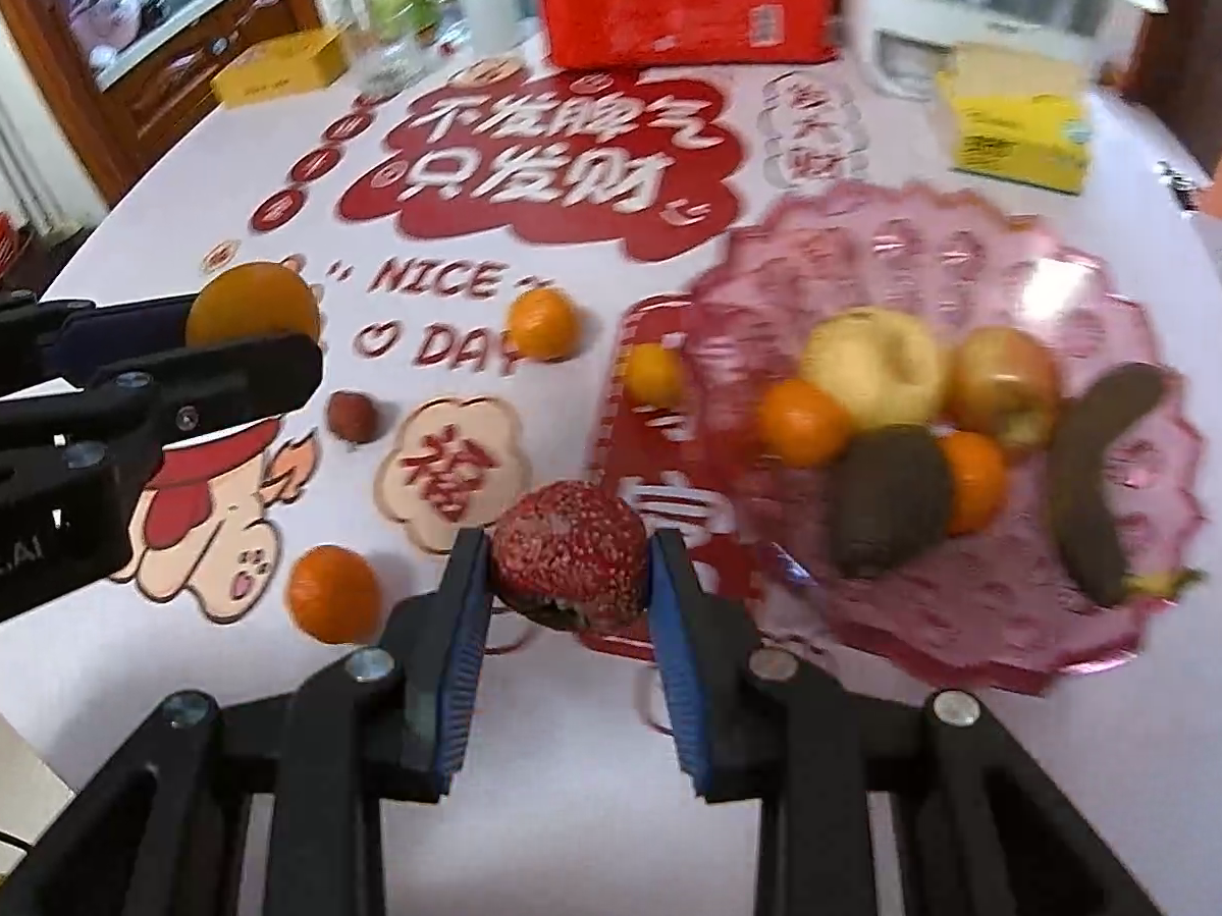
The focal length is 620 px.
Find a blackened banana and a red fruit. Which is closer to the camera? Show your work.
Blackened banana: at (1095, 478), depth ≈ 18.9 cm
Red fruit: at (568, 549), depth ≈ 10.8 cm
Depths: 10.8 < 18.9
Answer: red fruit
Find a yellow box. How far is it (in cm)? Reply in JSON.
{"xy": [1020, 136], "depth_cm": 36.5}
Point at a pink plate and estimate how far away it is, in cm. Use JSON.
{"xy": [921, 252], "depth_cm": 30.8}
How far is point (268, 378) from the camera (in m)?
0.117
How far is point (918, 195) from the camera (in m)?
0.303
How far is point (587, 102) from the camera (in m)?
0.525
